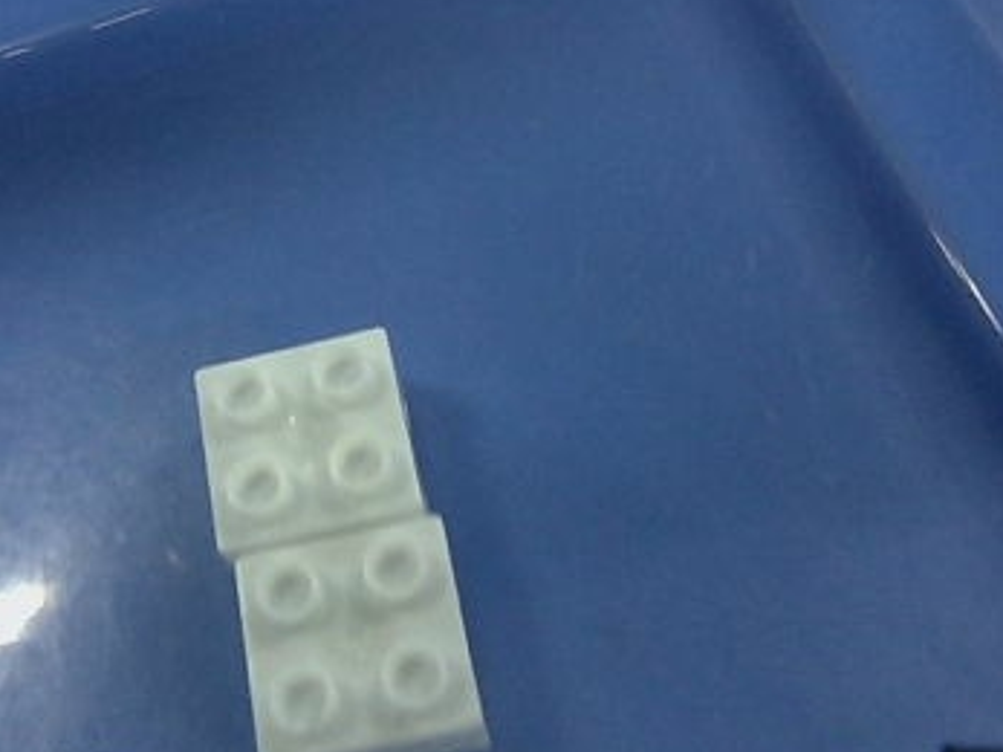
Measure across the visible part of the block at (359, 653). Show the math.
Physical size ≈ 3.1 cm
Edge pixels: (250, 677), (462, 632)
Apparent size = √((462 - 250)² + (677 - 632)²) = 217 px
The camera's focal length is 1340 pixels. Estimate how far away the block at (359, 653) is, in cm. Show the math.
Distance = focal length × physical size / apparent size = 1340 × 3.1 / 217 = 19.1 cm
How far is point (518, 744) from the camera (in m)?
0.202
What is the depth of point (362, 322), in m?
0.239
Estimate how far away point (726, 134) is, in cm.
24.9
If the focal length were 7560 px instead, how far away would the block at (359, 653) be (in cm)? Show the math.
Distance = focal length × physical size / apparent size = 7560 × 3.1 / 217 = 108.0 cm
